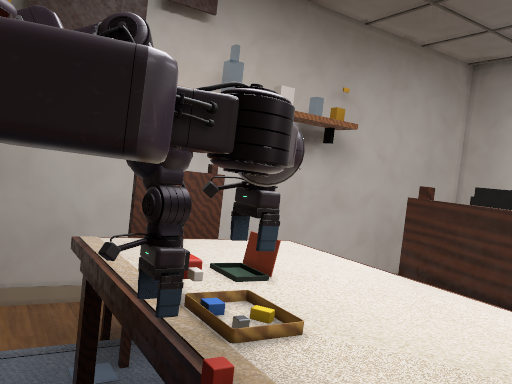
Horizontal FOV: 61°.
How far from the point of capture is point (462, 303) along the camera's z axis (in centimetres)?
136.7

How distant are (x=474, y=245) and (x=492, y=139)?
432.8 centimetres

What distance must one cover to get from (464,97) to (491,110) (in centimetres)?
36.6

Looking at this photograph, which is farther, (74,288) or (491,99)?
(491,99)

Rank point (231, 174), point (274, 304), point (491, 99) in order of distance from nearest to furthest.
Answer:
point (274, 304) < point (231, 174) < point (491, 99)

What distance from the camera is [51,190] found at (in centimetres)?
309.6

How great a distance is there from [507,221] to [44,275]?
9.588 feet

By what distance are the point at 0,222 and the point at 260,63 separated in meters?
2.408

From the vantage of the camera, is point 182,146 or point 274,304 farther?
point 274,304

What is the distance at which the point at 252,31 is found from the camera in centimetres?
381.9

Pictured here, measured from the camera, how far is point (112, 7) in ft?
10.016

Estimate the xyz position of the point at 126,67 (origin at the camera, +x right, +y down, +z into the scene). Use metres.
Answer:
(-0.113, -0.109, 0.383)

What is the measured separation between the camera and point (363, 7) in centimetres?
411.7

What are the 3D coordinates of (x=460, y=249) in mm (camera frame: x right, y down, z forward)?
(732, 206, 1569)

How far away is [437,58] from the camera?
5141 mm

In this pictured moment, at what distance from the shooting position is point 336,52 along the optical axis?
14.221 feet

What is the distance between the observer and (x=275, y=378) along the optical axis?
2.357 ft

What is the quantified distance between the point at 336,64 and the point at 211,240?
2935mm

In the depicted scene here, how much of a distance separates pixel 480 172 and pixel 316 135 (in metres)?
2.399

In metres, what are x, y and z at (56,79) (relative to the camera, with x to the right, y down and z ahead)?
(-0.168, -0.095, 0.369)

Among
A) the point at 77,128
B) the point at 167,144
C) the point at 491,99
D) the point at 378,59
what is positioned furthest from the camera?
the point at 491,99

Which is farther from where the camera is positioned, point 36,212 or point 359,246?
point 359,246

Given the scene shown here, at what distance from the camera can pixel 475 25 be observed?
424.5 cm
